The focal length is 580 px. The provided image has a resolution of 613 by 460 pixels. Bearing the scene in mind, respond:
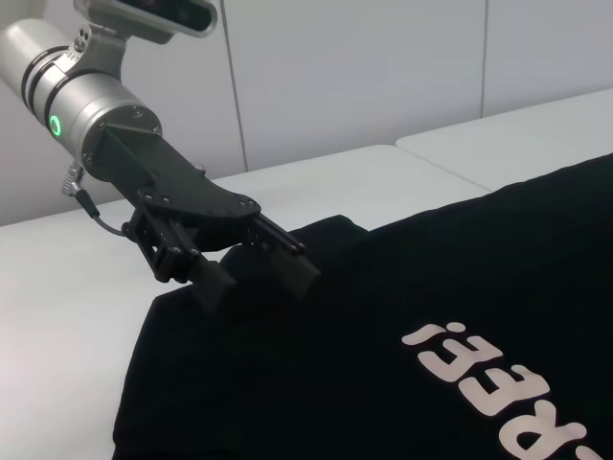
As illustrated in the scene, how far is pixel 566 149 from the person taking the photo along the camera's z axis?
74.6 centimetres

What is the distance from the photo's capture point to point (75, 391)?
404 millimetres

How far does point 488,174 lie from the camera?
2.279ft

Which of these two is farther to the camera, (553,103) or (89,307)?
(553,103)

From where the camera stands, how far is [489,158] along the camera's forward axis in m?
0.74

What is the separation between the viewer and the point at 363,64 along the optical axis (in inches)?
32.62

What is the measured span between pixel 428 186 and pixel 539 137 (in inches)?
8.57

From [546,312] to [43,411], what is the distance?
36.1cm

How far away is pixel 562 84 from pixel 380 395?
0.77 metres

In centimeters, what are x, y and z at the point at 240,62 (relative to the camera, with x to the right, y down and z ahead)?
(-9.2, -21.8, 75.0)

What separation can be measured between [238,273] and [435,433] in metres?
0.23

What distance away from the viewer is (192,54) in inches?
28.41

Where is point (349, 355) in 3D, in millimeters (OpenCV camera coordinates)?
(26, 88, 414)

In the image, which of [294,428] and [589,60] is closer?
[294,428]

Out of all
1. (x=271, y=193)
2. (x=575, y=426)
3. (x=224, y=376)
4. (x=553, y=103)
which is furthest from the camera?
(x=553, y=103)

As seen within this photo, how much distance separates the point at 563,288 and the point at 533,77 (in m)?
0.57

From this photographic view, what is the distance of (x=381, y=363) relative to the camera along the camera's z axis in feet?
1.32

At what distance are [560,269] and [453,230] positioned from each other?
0.11 metres

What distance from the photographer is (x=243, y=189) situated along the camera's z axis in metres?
0.73

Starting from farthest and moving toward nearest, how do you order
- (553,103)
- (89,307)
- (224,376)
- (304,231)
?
(553,103) → (304,231) → (89,307) → (224,376)

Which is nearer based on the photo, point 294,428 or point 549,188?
point 294,428

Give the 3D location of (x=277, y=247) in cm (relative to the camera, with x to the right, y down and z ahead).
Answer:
(-2.2, 1.0, 35.5)

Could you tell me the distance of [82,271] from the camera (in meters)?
0.57
